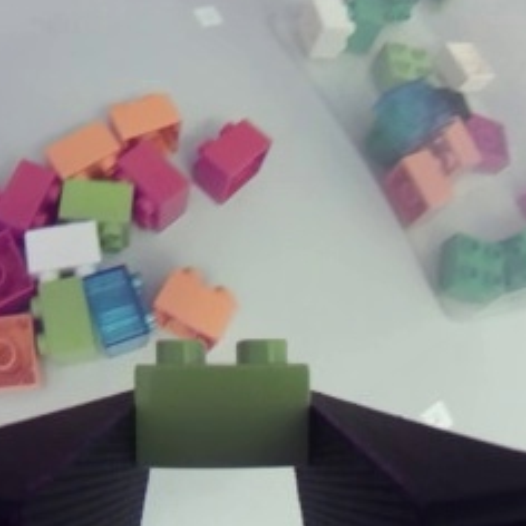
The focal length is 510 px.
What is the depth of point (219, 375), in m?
0.09
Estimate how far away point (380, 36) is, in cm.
21.7
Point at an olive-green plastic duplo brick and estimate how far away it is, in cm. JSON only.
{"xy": [223, 386], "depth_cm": 9.2}
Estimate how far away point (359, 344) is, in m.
0.25
